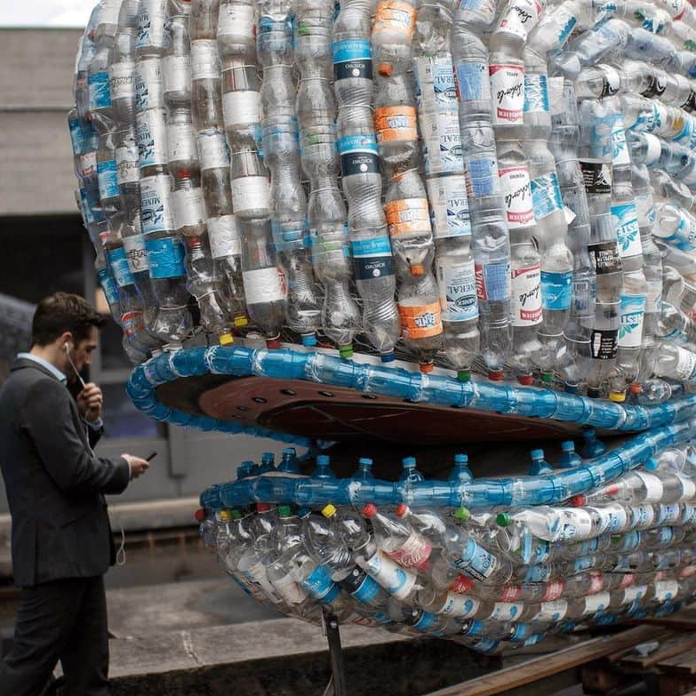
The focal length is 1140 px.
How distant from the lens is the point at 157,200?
2.89m

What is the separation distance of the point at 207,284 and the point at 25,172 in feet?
30.6

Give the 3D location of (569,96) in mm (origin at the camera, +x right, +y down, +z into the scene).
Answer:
(587, -667, 2999)

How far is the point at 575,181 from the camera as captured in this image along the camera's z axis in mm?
2999

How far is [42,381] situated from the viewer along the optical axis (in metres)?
4.01

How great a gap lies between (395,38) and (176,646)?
321 cm

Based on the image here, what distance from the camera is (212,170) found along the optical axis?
9.27 ft

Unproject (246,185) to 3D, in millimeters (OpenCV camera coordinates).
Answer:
(-245, -394, 2766)

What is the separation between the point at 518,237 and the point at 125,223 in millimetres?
1052

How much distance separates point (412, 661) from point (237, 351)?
107 inches

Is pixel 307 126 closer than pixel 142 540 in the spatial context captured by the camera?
Yes

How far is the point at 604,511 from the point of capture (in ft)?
10.1

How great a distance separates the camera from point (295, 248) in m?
2.75

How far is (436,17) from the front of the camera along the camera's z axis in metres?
2.78

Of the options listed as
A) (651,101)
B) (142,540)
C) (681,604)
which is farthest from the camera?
(142,540)

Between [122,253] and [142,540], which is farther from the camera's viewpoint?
[142,540]

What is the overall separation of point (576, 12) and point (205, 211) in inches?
45.0

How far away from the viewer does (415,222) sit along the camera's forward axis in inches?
105

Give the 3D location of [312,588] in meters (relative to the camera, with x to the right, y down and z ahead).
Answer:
(-0.09, 0.61, 2.87)

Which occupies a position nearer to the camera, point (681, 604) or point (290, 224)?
point (290, 224)

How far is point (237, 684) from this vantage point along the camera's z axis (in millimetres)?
4734

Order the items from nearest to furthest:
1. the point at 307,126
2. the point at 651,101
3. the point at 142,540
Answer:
1. the point at 307,126
2. the point at 651,101
3. the point at 142,540

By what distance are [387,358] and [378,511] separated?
0.40 meters
